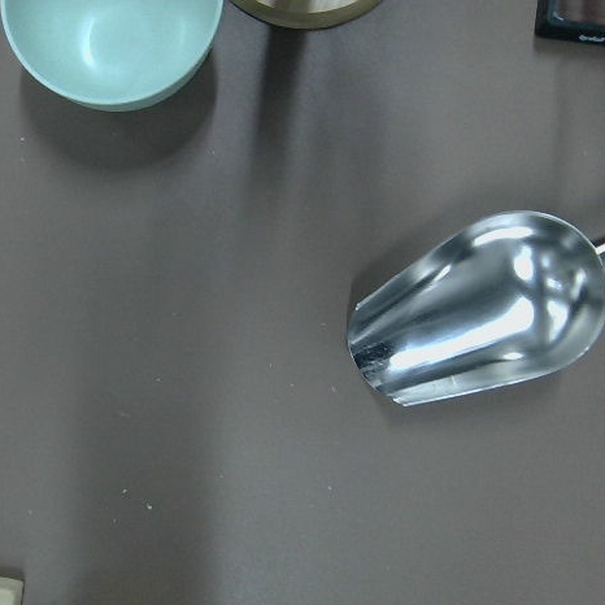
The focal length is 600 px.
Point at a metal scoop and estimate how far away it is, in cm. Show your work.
Location: (481, 312)
Edges: (474, 222), (511, 384)
Apparent size = √((511 − 474)² + (384 − 222)²) = 166 px
Actual size ≈ 10.0 cm
Depth = focal length × actual size ÷ apparent size = 600 × 10.0 ÷ 166 = 36.1 cm
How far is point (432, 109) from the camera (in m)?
0.396
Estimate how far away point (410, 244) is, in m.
0.392
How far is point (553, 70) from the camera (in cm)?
39.3
